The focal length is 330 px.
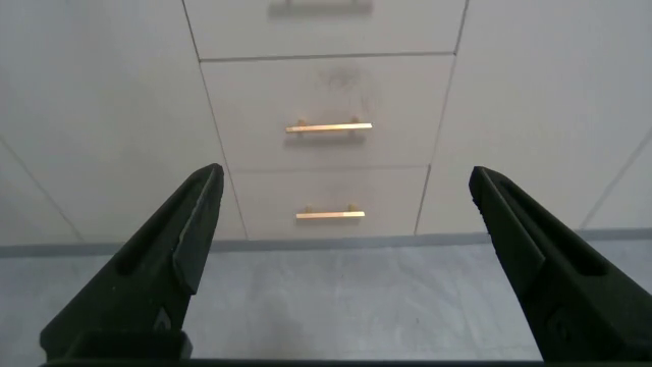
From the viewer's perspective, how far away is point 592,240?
0.89m

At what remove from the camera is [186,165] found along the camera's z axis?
64.6cm

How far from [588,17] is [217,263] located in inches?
35.21

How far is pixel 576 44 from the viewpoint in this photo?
0.51 m

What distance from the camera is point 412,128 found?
60.7 cm

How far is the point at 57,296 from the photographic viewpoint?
0.79 m

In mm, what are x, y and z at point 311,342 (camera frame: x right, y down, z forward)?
(-31, 363, 755)

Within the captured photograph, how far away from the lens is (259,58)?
0.51 meters

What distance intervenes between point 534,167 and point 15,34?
0.91 meters

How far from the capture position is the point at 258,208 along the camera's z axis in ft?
2.49

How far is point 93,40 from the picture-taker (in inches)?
18.62

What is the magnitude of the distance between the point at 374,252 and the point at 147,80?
2.121 ft

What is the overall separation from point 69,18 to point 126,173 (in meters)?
0.29

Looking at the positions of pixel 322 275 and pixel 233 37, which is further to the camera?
pixel 322 275

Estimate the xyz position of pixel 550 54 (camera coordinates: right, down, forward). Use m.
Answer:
(0.351, -0.199, 0.512)

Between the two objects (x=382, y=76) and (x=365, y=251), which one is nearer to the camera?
(x=382, y=76)

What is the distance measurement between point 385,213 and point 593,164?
438 mm

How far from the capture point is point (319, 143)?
63.2 centimetres

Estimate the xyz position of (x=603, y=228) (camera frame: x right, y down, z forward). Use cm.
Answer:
(71.6, 11.9, 84.6)

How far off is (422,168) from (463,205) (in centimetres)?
16.9

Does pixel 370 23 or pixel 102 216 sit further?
pixel 102 216
